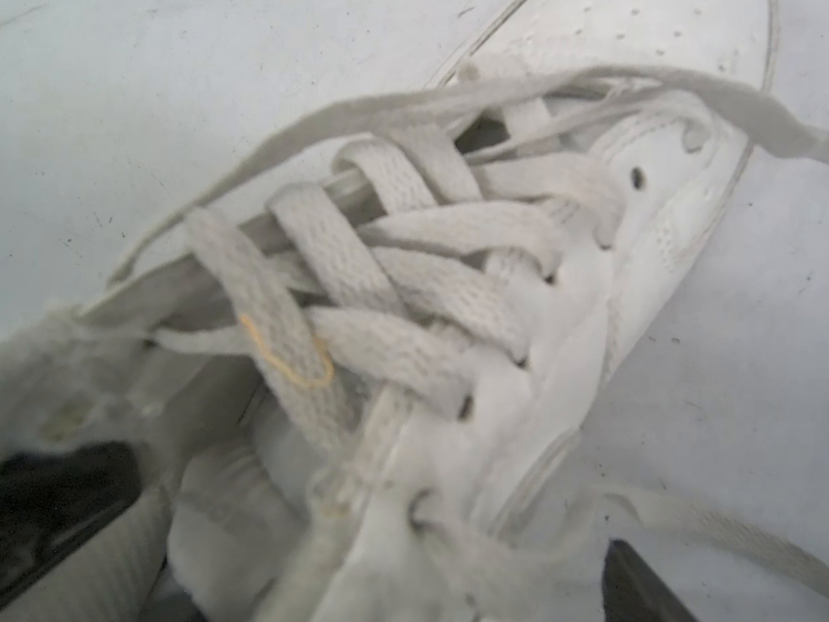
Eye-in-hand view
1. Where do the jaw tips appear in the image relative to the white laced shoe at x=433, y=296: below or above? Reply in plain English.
In the image, the jaw tips are below the white laced shoe at x=433, y=296.
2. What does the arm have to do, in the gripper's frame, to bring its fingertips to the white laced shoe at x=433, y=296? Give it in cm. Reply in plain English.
0.2 cm left, 5.4 cm up and 1.0 cm forward in the hand's frame.
